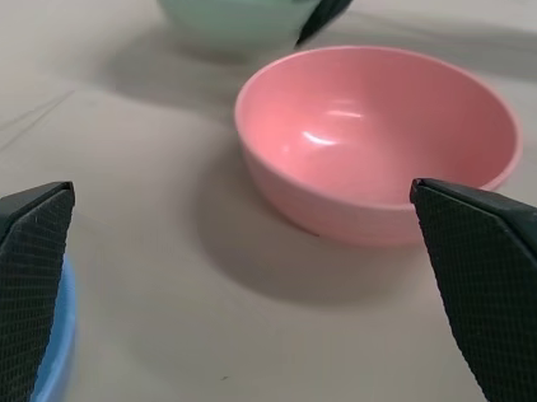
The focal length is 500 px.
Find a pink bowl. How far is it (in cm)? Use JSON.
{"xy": [340, 125], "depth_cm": 30.7}
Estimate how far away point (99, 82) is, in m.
0.391
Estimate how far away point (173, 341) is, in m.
0.219
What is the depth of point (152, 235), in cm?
26.4
